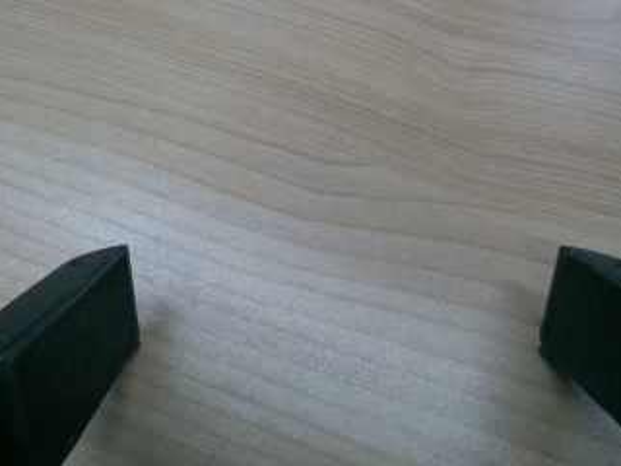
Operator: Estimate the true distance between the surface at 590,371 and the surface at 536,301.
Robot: Straight line: 29 mm.
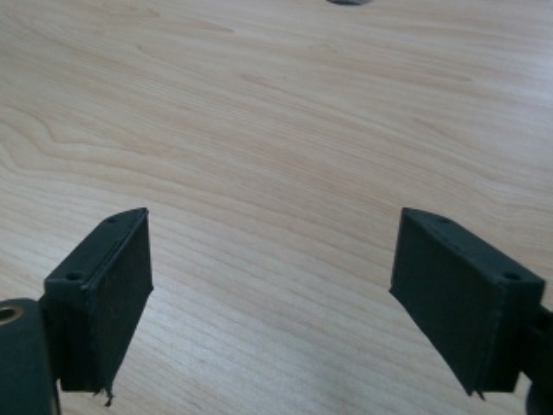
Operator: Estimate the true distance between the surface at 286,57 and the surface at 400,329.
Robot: Straight line: 200 mm.
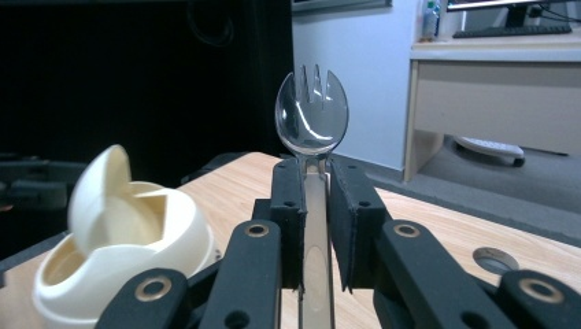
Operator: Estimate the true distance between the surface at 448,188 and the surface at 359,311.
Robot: Straight line: 1456 mm.
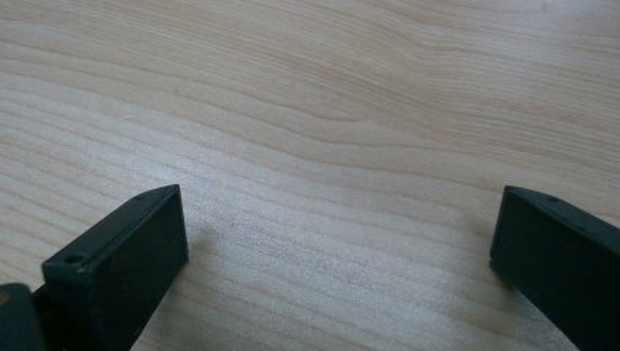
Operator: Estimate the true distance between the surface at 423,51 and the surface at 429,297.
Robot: Straight line: 98 mm.
